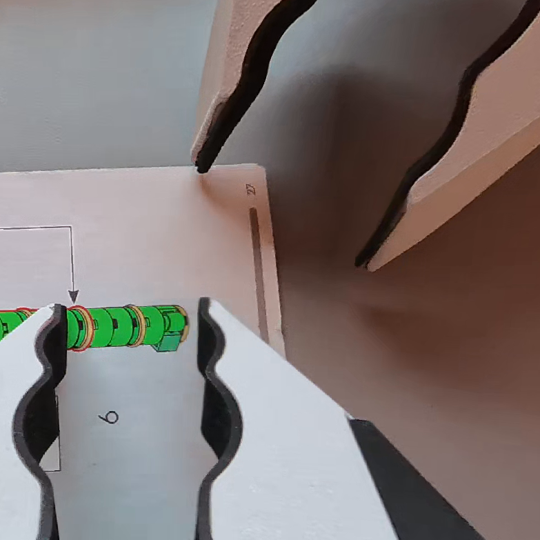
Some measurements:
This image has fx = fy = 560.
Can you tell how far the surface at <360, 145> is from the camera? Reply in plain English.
The surface at <360, 145> is at a depth of 193 millimetres.
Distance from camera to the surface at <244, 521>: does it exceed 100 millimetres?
No.
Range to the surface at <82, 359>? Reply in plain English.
The estimated depth of the surface at <82, 359> from the camera is 143 millimetres.
